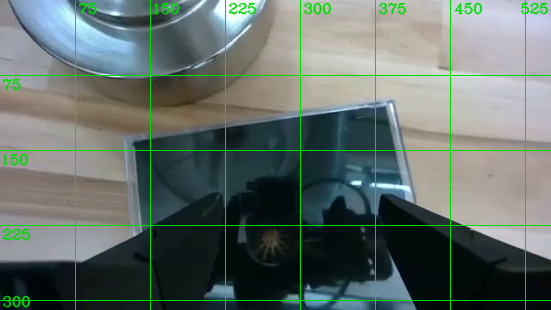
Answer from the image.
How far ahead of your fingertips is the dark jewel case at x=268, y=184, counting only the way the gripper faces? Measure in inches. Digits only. 1.6
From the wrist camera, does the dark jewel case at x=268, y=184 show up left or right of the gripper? left
